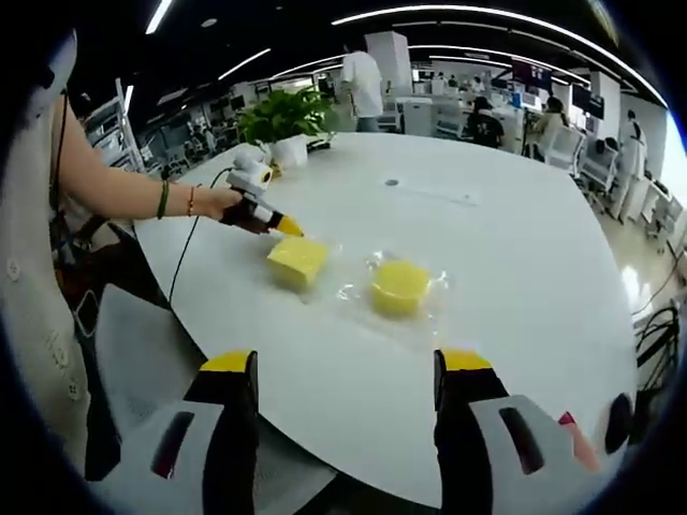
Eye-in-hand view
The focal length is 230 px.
Question: Is the yellow plastic-wrapped silicone block at (399,281) small enough across to fit between gripper fingers set to 10 cm?
[A] No
[B] Yes
Answer: B

Question: hey, in this photo is the potted plant on the left or right side of the yellow plastic-wrapped silicone block at (399,281)?
[A] right
[B] left
Answer: B

Question: The yellow plastic-wrapped silicone block at (399,281) stays put; to reach it, must the potted plant move farther from the camera or closer to it?
[A] farther
[B] closer
Answer: B

Question: In the image, does the potted plant appear up or down from the yellow plastic-wrapped silicone block at (399,281)?
[A] down
[B] up
Answer: B

